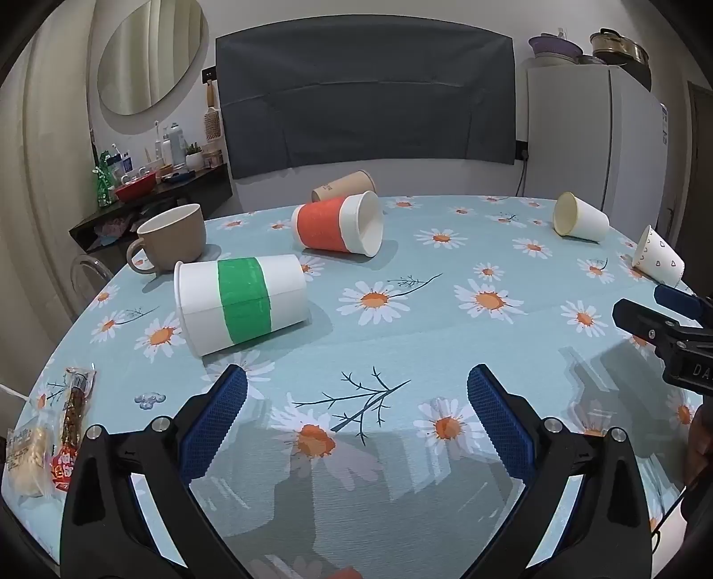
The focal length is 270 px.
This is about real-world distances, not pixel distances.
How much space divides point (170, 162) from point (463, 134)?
44.94 inches

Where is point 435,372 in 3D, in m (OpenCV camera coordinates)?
(0.052, 0.054, 0.169)

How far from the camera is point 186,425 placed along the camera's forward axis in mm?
63

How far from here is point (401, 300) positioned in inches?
9.29

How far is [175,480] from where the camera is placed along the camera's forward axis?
0.04 m

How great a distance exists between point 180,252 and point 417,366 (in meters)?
0.31

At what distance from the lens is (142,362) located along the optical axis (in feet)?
0.58

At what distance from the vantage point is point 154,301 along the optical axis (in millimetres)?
256

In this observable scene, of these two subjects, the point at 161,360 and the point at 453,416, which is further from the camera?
the point at 161,360

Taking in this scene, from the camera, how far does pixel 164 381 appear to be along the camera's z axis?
16.5 centimetres

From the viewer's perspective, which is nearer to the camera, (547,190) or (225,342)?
(225,342)

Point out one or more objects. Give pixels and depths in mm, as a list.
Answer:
- daisy tablecloth (445, 321): 210 mm
- green-banded cup (243, 305): 167 mm

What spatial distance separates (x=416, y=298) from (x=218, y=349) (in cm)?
16.7

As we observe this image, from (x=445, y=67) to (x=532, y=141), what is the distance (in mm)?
481

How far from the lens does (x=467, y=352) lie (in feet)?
0.59

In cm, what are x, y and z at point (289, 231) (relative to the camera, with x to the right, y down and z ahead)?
(-9.5, -8.5, 38.4)

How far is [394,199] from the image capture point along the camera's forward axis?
494 millimetres

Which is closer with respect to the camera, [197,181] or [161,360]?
[161,360]
